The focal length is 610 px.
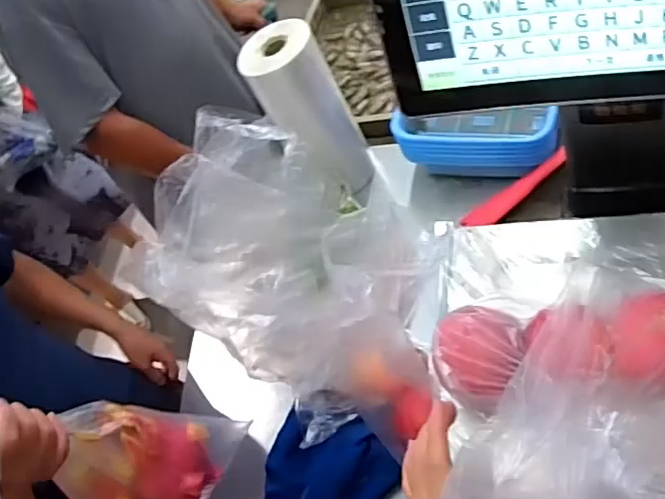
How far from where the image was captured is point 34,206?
161.9 centimetres

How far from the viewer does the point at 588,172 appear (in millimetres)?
597

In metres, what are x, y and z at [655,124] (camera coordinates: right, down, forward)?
(0.297, -0.118, 0.504)

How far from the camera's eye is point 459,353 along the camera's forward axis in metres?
0.455

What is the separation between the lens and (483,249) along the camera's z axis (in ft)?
1.925

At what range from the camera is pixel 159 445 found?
22.48 inches

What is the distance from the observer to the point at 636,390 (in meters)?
0.324

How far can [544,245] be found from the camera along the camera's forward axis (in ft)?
1.842

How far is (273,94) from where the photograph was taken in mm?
746

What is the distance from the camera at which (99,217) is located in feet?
6.024
